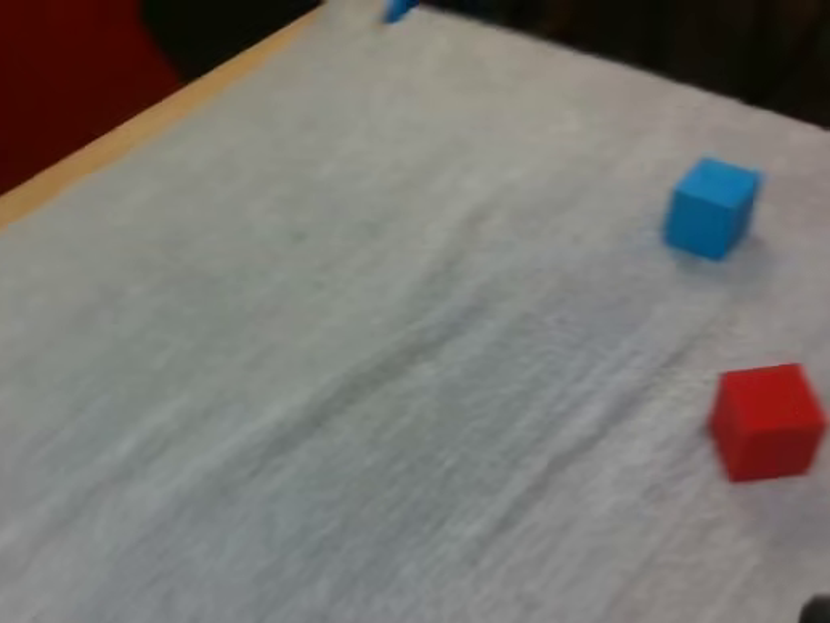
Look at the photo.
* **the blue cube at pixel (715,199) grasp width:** 4.9 cm
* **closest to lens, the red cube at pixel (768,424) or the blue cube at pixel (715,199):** The red cube
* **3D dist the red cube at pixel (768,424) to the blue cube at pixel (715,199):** 16.7 cm
